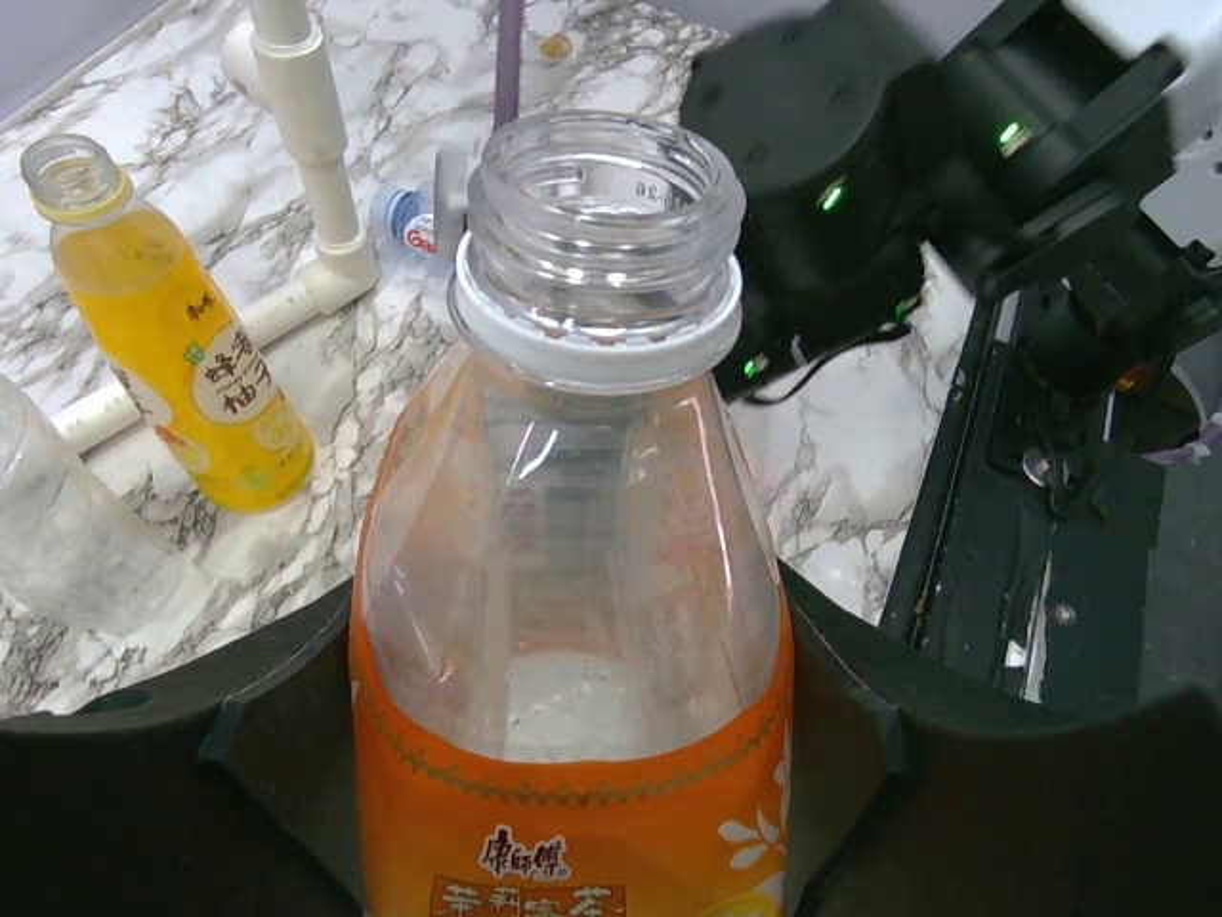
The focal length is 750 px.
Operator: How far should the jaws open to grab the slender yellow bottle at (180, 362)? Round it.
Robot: 0.05 m
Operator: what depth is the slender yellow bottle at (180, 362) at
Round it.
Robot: 0.32 m
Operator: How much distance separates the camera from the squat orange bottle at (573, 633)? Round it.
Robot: 0.08 m
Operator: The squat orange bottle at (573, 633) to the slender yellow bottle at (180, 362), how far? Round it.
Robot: 0.30 m
